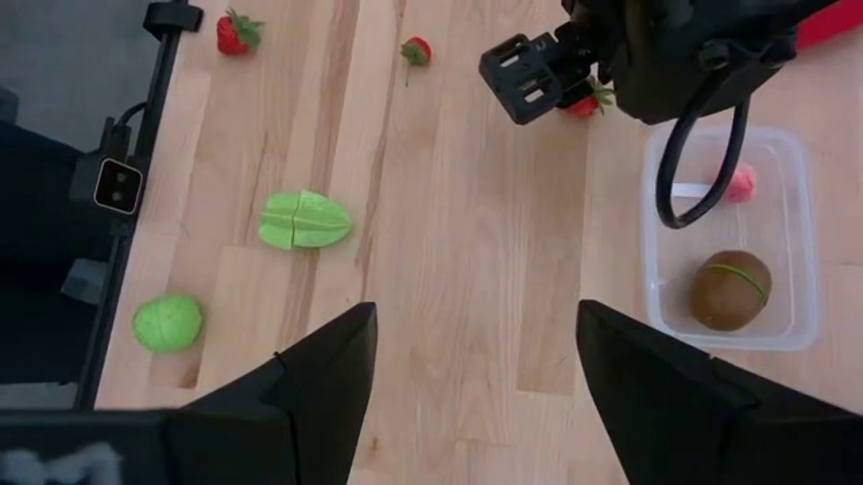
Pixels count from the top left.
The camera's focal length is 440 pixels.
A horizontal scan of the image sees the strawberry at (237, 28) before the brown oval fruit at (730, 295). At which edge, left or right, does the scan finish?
Right.
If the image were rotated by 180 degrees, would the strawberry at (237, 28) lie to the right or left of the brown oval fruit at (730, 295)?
Right.
